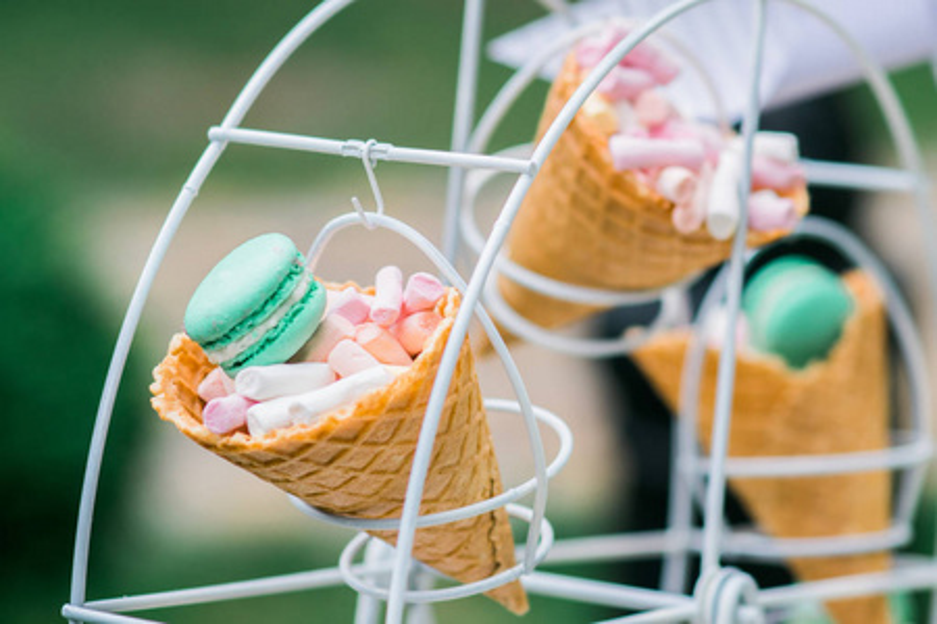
Q1. real length of the white candy stick near (338, 394)? Round it.
A1. 2in.

Q2. The candy-filled waffle cone near (373, 454) — how wide is it in reality? Round it.
A2. 3in.

Q3. how big is the marshmallow pile near (332, 358) lengthwise
Round it.
A3. 3in.

